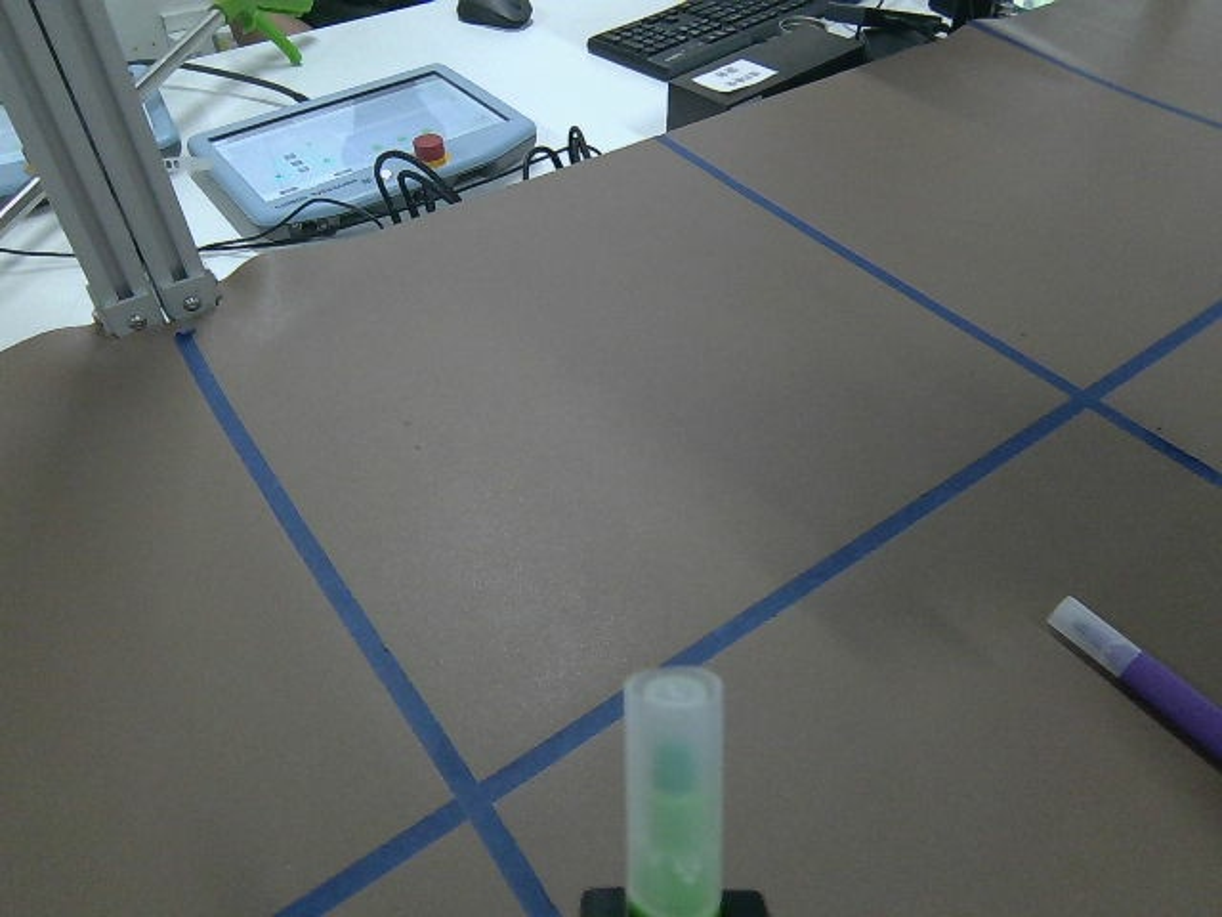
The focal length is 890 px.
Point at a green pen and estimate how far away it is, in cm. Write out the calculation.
Pixel: (673, 705)
Endpoints: (627, 791), (720, 791)
Span in pixels = 720 - 627 = 93 px
Actual span ~ 1.6 cm
Distance = focal length * actual span / span in pixels = 890 * 1.6 / 93 = 15.3 cm
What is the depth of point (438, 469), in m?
0.464
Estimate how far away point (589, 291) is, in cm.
57.7
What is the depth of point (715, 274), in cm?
59.1
